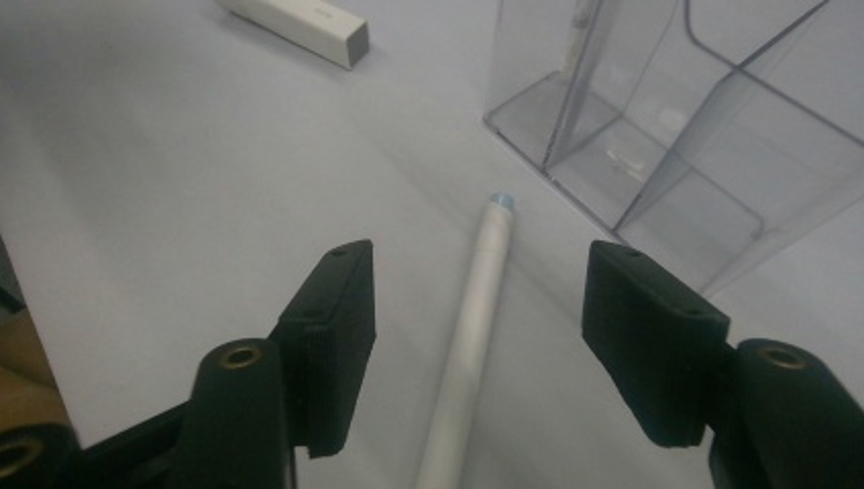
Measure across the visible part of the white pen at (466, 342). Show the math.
True span ≈ 1.1 cm
Opposite edges: (453, 339), (485, 347)
Apparent span = sqrt((485 - 453)^2 + (347 - 339)^2) = 33 px
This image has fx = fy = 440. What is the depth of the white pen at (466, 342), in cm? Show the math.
Distance from the camera = focal length * true span / apparent span = 440 * 1.1 / 33 = 14.7 cm
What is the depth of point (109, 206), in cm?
18.8
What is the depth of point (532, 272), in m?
0.176
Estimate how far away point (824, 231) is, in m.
0.186
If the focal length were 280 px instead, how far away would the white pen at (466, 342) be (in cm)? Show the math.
Distance from the camera = focal length * true span / apparent span = 280 * 1.1 / 33 = 9.3 cm
